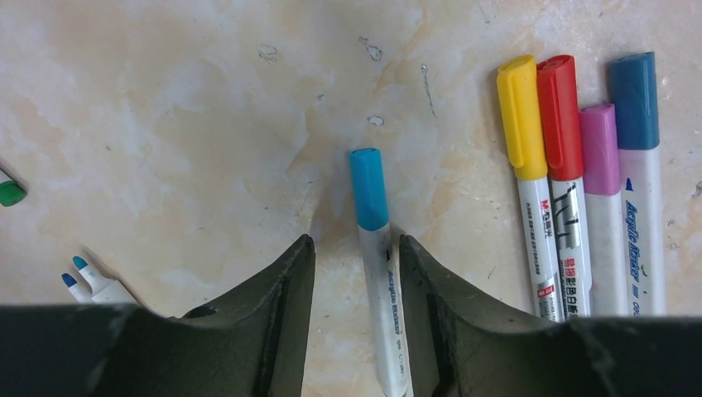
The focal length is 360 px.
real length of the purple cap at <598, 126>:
0.031 meters
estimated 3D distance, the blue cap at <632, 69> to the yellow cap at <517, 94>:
0.036 meters
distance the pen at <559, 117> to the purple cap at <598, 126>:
0.014 meters
